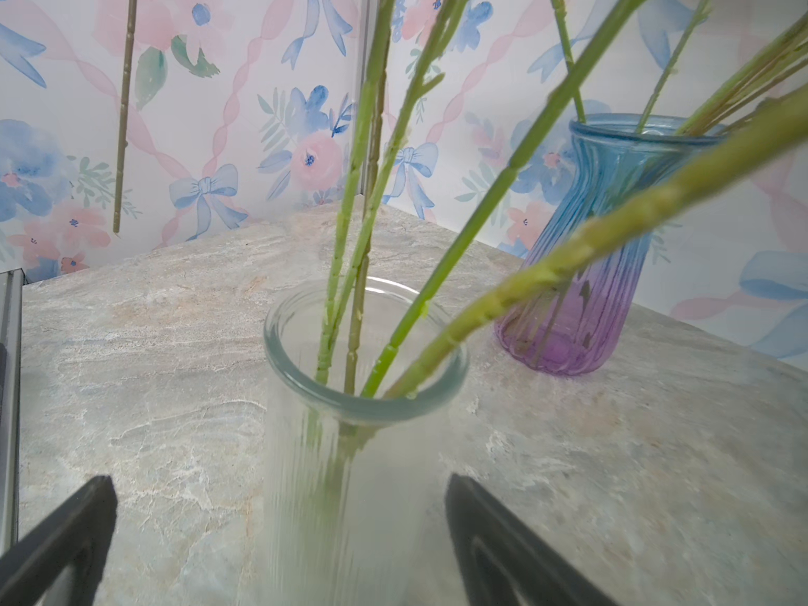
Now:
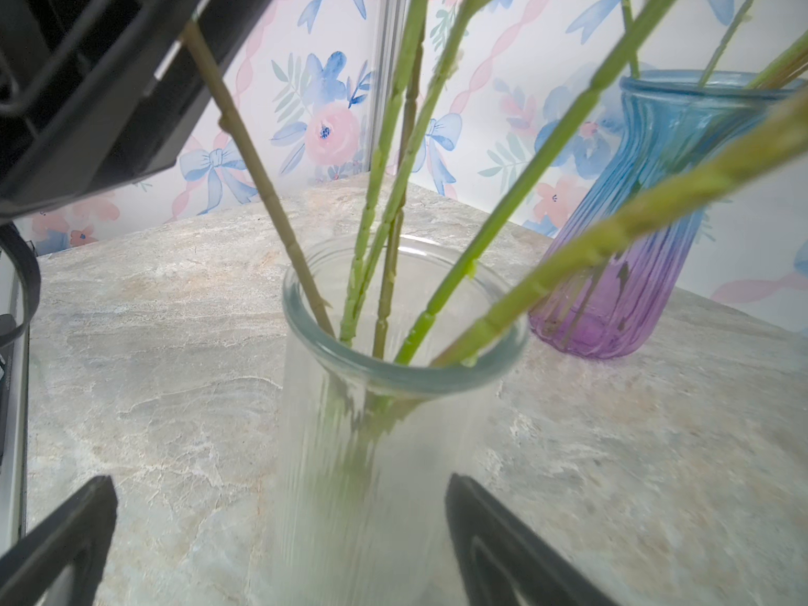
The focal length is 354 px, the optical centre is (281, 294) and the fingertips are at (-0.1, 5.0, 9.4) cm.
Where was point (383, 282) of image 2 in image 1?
[352, 319]
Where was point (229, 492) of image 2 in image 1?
[218, 515]
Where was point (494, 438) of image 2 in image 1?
[470, 455]
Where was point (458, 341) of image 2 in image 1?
[403, 377]
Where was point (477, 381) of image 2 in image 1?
[424, 410]
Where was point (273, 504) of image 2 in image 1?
[261, 525]
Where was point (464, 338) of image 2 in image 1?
[406, 375]
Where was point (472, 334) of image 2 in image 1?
[411, 372]
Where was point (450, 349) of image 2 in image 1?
[397, 384]
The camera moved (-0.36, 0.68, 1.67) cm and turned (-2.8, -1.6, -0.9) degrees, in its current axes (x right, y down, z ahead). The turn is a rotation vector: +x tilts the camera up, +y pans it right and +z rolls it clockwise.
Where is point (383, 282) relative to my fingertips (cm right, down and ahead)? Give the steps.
In image 1: (352, 319)
Lens distortion: small
With the camera's turn undone = (352, 319) rotated by (2.8, 1.6, 0.9) degrees = (362, 303)
Shift in x = 362 − 383 = -21 px
Pixels from centre = 362 − 281 = 81 px
Depth = (focal length × move right − pixels from centre × move ahead) / shift = (354 × (-0.36) − 81 × 1.67) / (-21) = (-127.44 − 135.27) / (-21) = -262.71 / (-21) = 12.5 cm
Right of the camera = (x − centre x) × depth / focal length = (383 − 281) × 12.5 / 354 = 3.6 cm
Down from the camera = (y − centre y) × depth / focal length = (282 − 294) × 12.5 / 354 = -0.4 cm
Offset = (right, down, depth) − fingertips = (3.6, -0.4, 12.5) − (-0.1, 5.0, 9.4) = (3.7, -5.4, 3.1) cm
Between the fingers? no
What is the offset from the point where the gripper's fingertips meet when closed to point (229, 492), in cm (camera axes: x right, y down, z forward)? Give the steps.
In image 1: (218, 515)
Lens distortion: small
With the camera's turn undone = (218, 515) rotated by (2.8, 1.6, 0.9) degrees = (227, 490)
Shift in x = 227 − 229 = -2 px, too small to triangulate
Depth by eye ≈ 25.8 cm
Right of the camera ≈ -3.8 cm
Down from the camera ≈ 13.6 cm
Offset = (right, down, depth) − fingertips = (-3.8, 13.6, 25.8) − (-0.1, 5.0, 9.4) = (-3.7, 8.6, 16.4) cm
Between the fingers? no
